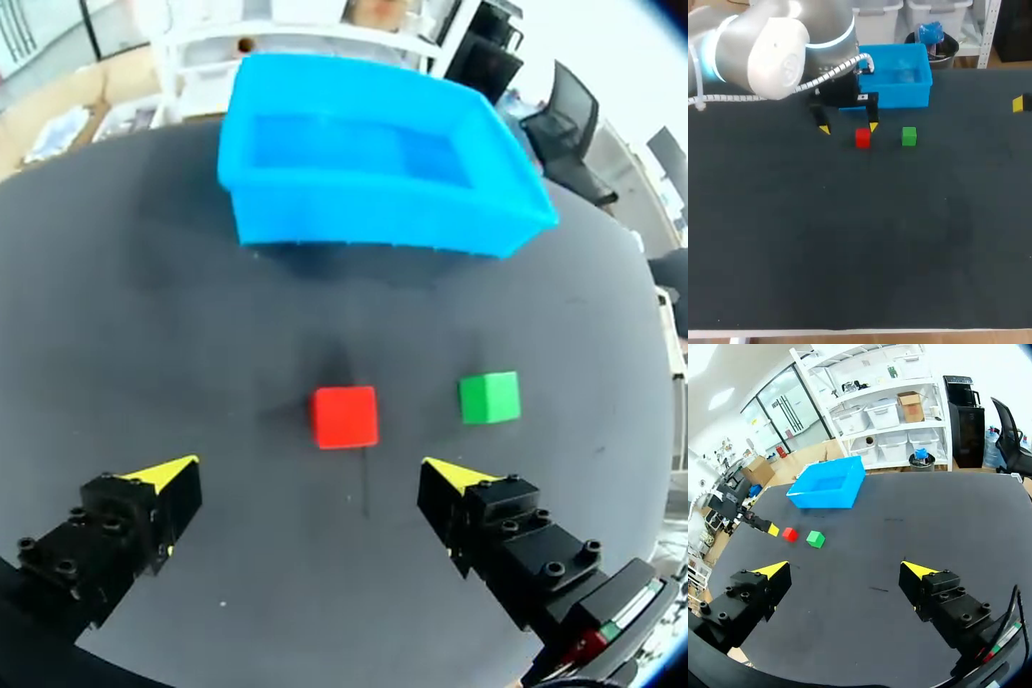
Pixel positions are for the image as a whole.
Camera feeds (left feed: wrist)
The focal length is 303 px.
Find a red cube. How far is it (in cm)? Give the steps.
Position in the image: (346, 415)
Edges: (311, 419), (377, 415)
Size in the image = √((377 - 311)² + (419 - 415)²) = 66 px
True size ≈ 3.3 cm
Depth = focal length · true size / size in the image = 303 · 3.3 / 66 = 15.2 cm
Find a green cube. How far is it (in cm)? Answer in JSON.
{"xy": [489, 397], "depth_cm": 15.8}
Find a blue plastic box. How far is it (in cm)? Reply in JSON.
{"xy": [376, 162], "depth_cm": 21.9}
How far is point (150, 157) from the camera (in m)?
0.203
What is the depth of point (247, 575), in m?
0.148
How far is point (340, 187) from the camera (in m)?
0.136
